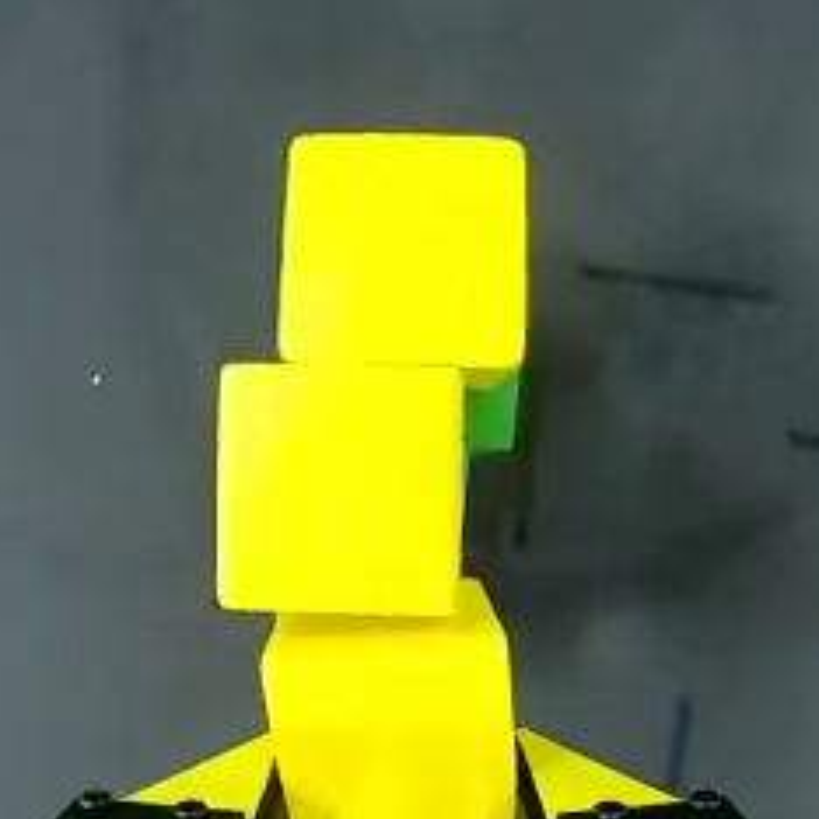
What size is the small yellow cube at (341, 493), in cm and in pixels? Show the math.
Real span ≈ 3.0 cm
Endpoints: (341, 369), (341, 614)
Span in the image = 614 − 369 = 245 px
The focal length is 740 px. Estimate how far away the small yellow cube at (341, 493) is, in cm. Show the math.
Distance from the camera = focal length × real span ÷ span in the image = 740 × 3.0 ÷ 245 = 9.1 cm
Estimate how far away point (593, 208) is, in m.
0.176
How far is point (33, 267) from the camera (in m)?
0.176
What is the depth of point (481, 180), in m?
0.088
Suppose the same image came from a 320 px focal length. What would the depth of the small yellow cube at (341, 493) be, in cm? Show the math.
Distance from the camera = focal length × real span ÷ span in the image = 320 × 3.0 ÷ 245 = 3.9 cm
